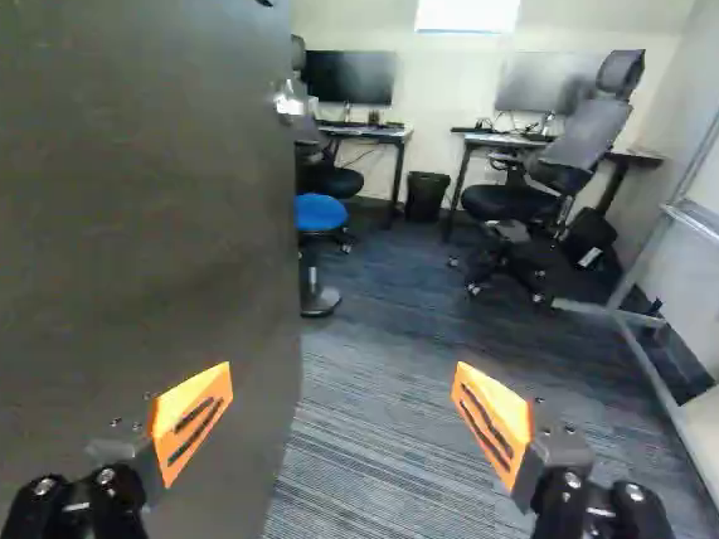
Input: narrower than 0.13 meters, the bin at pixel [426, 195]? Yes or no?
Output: no
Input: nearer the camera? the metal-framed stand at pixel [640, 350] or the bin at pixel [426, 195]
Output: the metal-framed stand
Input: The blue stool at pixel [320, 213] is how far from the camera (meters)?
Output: 1.322 meters
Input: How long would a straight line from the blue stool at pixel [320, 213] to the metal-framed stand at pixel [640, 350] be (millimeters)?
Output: 1560 millimeters
